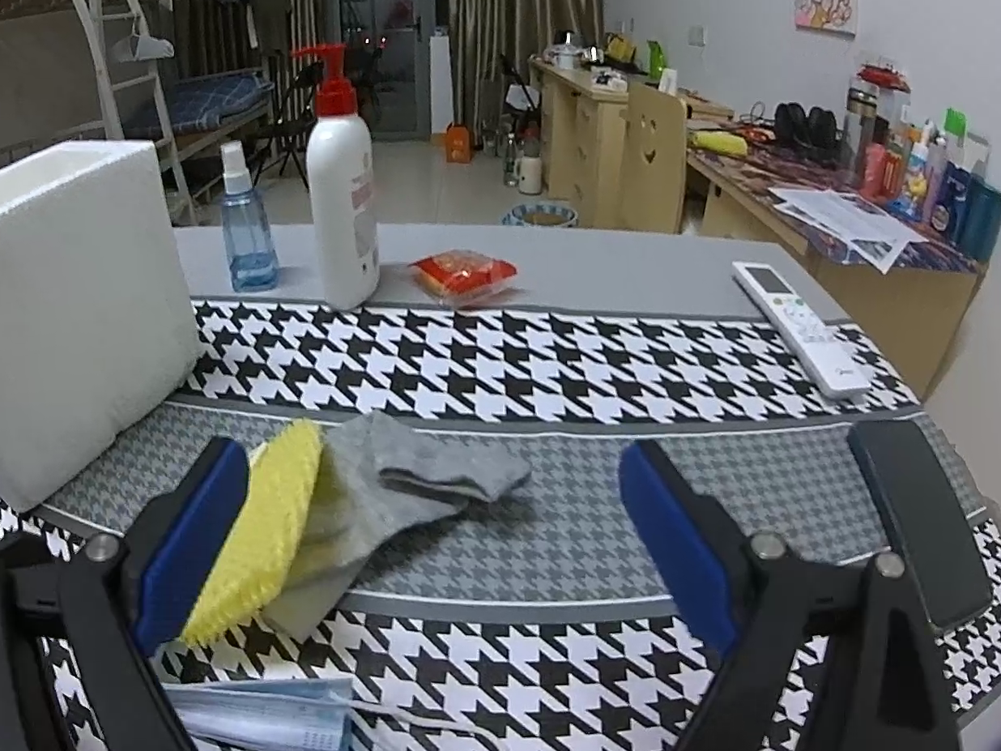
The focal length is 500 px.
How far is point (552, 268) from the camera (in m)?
0.442
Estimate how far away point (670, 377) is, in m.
0.310
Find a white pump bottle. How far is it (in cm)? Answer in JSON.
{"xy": [343, 208], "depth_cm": 34.5}
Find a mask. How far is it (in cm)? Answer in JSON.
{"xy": [279, 718], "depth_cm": 12.3}
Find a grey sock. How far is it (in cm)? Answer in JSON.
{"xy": [424, 484], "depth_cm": 21.3}
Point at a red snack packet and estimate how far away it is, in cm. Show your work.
Location: (465, 277)
Edges: (420, 287), (510, 263)
Span in pixels = √((510 − 420)² + (287 − 263)²) = 93 px
True span ≈ 7.6 cm
Depth = focal length × true span / span in pixels = 500 × 7.6 / 93 = 40.9 cm
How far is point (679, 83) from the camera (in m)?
2.010
